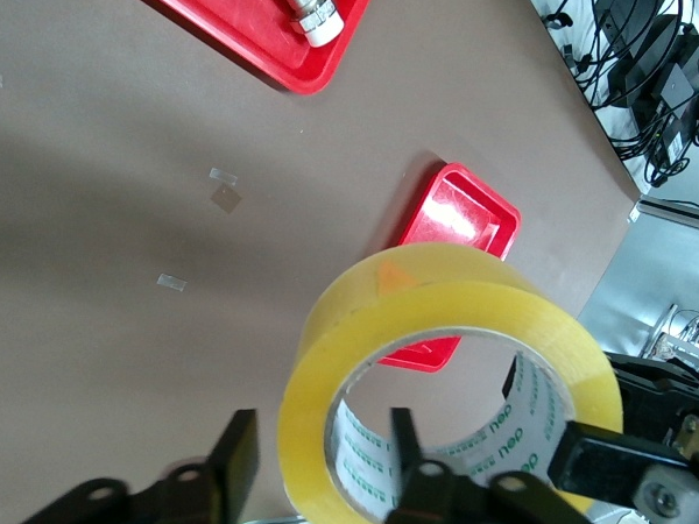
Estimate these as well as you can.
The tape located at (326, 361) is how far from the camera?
0.170 metres
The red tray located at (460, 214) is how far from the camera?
0.757 metres
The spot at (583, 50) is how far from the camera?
0.783 metres
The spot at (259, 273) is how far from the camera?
0.571 metres
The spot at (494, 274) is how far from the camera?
0.174 metres
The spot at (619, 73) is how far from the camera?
0.855 metres
